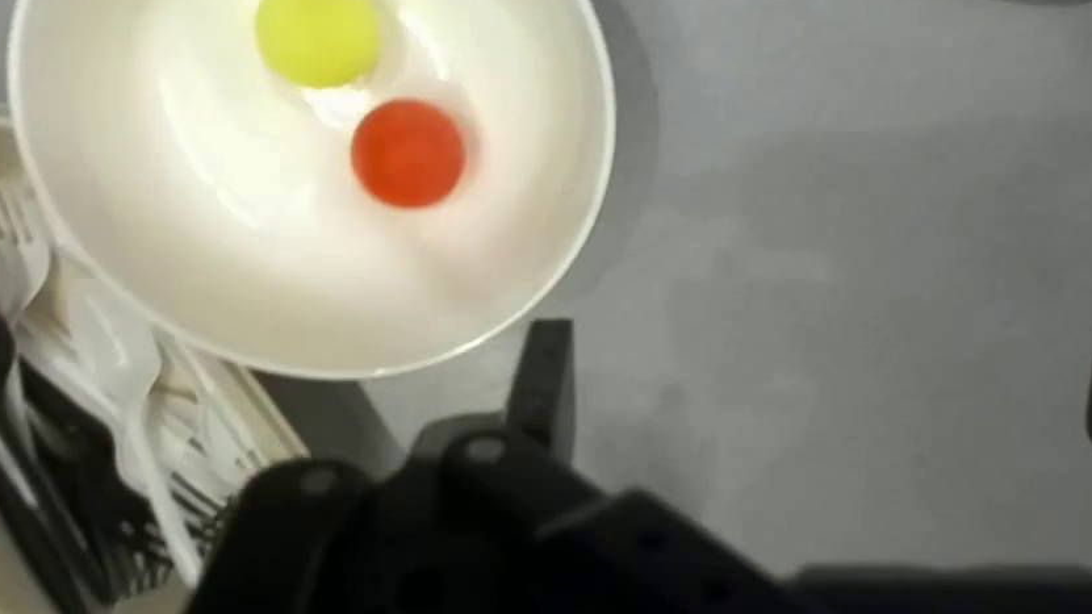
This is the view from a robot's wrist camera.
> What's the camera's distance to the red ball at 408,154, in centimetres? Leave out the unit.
34.1
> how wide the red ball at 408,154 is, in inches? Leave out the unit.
1.6
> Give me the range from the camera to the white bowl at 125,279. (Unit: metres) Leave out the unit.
0.312
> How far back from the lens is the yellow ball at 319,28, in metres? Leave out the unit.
0.323
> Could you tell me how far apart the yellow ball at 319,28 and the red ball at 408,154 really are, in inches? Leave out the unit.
2.0
